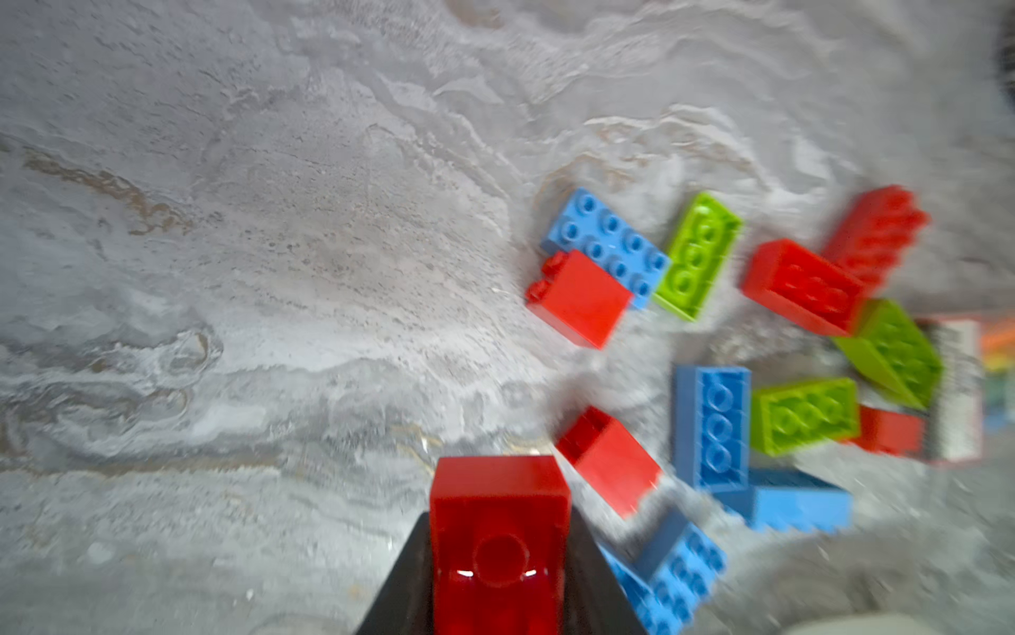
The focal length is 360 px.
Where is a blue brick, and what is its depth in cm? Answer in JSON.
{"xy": [710, 391], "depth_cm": 20.0}
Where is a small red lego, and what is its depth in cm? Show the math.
Location: (597, 446)
Edges: (587, 481), (634, 438)
Apparent span = √((634 − 587)² + (481 − 438)²) = 64 px
Physical span ≈ 3.1 cm
Depth = focal length × physical span ÷ apparent span = 360 × 3.1 ÷ 64 = 17.4 cm
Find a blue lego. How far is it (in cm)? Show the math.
Location: (587, 228)
Edges: (559, 216), (659, 282)
Apparent span = √((659 − 559)² + (282 − 216)²) = 120 px
Physical span ≈ 6.5 cm
Depth = focal length × physical span ÷ apparent span = 360 × 6.5 ÷ 120 = 19.5 cm
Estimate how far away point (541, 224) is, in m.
0.20
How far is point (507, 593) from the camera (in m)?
0.08
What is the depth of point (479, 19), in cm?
19.3
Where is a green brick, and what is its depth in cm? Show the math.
Location: (710, 226)
Edges: (669, 310), (720, 203)
Apparent span = √((720 − 669)² + (310 − 203)²) = 119 px
Physical span ≈ 6.6 cm
Depth = focal length × physical span ÷ apparent span = 360 × 6.6 ÷ 119 = 20.0 cm
